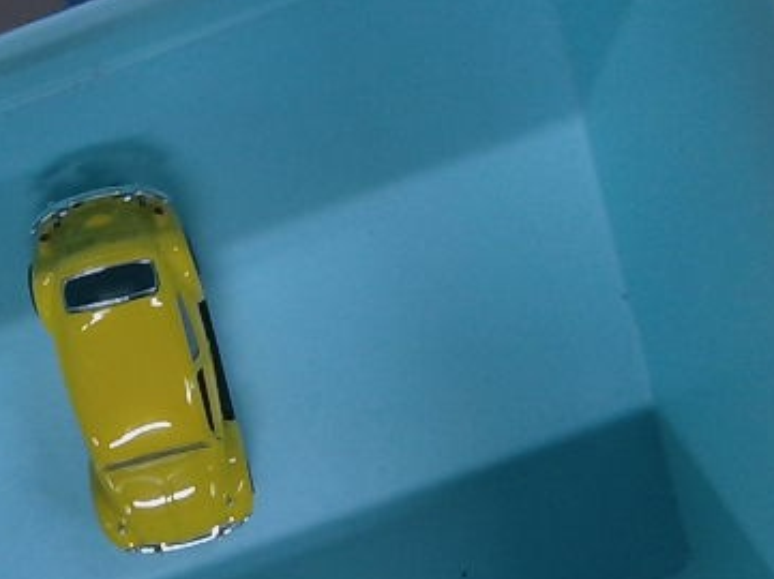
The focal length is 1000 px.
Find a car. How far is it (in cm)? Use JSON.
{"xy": [116, 292], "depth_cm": 26.5}
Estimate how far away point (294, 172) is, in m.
0.290
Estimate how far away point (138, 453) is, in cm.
28.1
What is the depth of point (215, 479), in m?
0.289
